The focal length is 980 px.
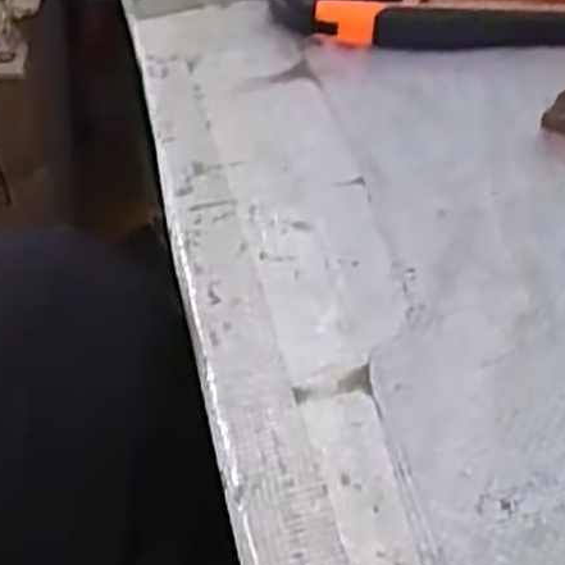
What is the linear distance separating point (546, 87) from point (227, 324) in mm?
162

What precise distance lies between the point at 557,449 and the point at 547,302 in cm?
5.3

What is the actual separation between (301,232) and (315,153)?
0.037m

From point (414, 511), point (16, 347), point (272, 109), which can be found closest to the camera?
point (414, 511)

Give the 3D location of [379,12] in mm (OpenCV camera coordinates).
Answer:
(39, -107, 392)

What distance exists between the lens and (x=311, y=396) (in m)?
0.303

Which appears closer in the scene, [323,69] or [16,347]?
[16,347]

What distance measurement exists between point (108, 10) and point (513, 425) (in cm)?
49.8

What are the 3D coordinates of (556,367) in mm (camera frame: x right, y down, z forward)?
(87, 27, 314)

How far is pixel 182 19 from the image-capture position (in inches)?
16.29

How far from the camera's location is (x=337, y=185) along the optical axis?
0.354m

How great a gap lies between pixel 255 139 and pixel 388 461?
0.138 meters

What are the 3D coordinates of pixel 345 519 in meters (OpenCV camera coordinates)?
(0.018, 0.067, 0.279)

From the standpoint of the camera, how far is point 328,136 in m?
0.368

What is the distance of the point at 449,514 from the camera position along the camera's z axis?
28.2cm

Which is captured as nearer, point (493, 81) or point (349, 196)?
point (349, 196)

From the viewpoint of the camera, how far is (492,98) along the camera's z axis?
38.5 centimetres

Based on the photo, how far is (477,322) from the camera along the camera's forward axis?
0.324 meters

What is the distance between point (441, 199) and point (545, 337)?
0.211ft

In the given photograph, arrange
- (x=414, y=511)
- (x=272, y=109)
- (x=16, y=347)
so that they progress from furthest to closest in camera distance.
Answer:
(x=272, y=109)
(x=16, y=347)
(x=414, y=511)

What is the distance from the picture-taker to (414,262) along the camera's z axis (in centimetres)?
33.8

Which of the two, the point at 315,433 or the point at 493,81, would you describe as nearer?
the point at 315,433

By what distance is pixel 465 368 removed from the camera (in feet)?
1.028
